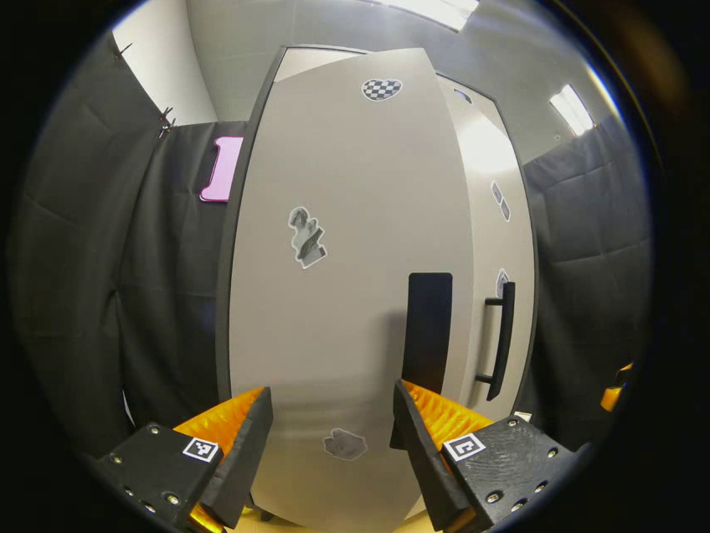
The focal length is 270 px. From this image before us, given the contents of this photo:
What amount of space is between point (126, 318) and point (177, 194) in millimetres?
697

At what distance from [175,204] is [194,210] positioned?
0.12 meters

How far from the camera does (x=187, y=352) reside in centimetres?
87.2

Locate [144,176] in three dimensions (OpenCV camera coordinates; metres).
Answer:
(-1.046, -0.515, 0.956)

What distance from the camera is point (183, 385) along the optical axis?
0.86 m

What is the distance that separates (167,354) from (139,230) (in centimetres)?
65.1

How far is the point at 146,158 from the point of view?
963mm

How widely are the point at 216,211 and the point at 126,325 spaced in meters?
0.74

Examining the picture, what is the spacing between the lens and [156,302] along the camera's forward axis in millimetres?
883

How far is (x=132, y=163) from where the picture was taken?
876mm

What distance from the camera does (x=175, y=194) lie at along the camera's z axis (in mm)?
957

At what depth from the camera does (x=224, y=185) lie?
3.231 feet

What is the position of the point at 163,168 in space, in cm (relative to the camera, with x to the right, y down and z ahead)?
(-91.8, -54.5, 96.6)

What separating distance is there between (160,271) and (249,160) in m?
0.90

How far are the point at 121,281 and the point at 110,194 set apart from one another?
46.5 centimetres

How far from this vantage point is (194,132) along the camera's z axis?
3.315ft

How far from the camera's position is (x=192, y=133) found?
3.308 ft

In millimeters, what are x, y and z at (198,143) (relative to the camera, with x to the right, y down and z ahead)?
(-750, -681, 1003)
